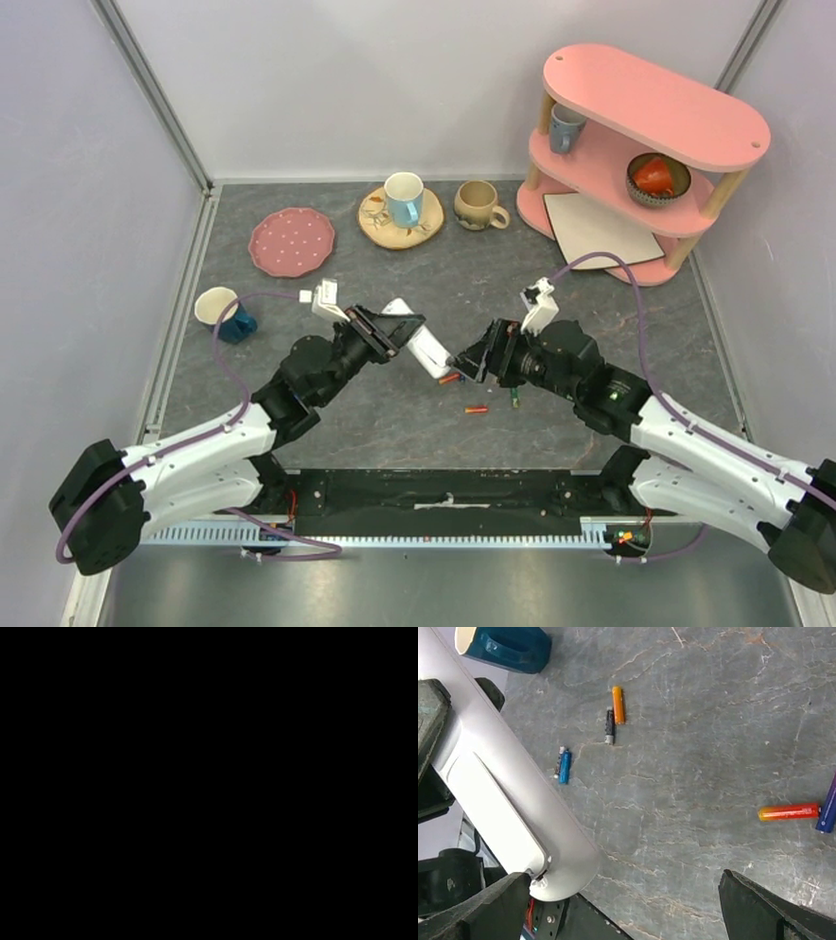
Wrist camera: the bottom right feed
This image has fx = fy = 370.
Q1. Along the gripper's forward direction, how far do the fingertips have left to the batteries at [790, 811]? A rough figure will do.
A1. Roughly 0.10 meters ahead of the tips.

